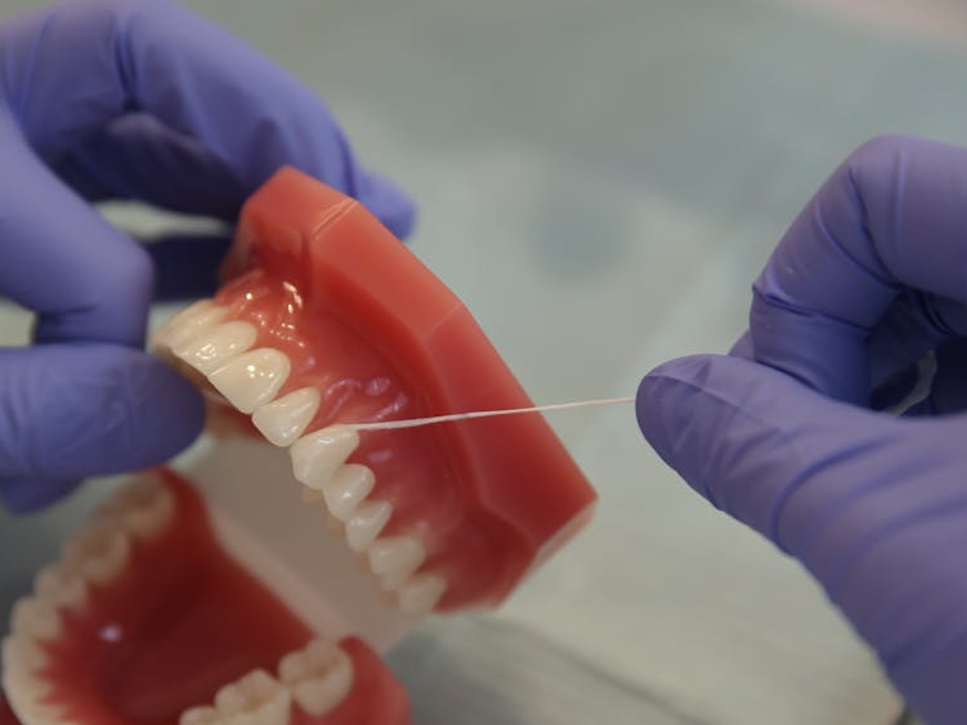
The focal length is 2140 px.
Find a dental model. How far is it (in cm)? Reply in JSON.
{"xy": [249, 583], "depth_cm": 35.7}
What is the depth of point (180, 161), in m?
0.37
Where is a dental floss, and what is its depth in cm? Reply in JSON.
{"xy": [484, 413], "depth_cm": 30.5}
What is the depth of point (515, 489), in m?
0.32
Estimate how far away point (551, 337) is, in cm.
40.8
